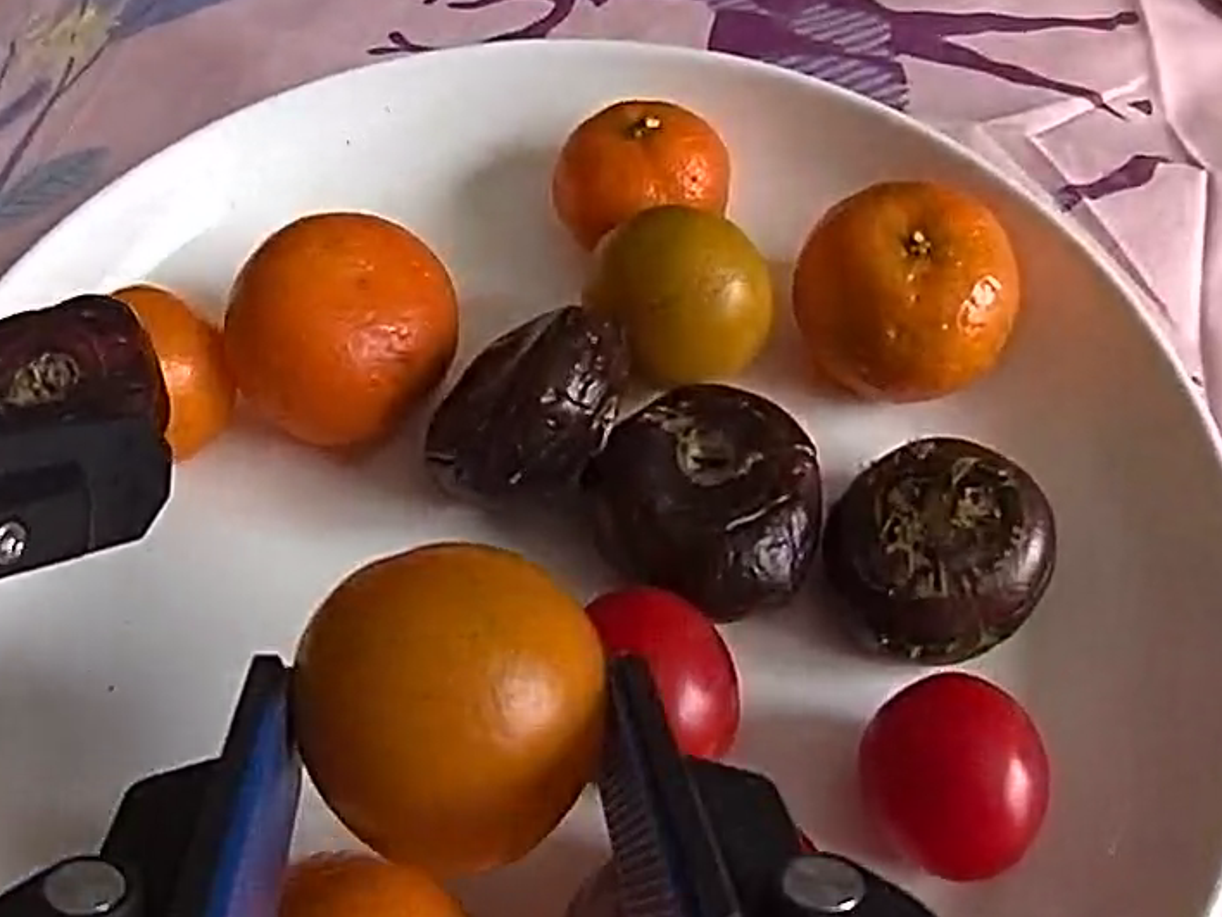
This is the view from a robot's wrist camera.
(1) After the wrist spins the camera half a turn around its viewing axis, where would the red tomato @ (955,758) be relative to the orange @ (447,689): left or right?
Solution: Left
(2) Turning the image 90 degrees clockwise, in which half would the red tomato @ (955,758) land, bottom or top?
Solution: Bottom
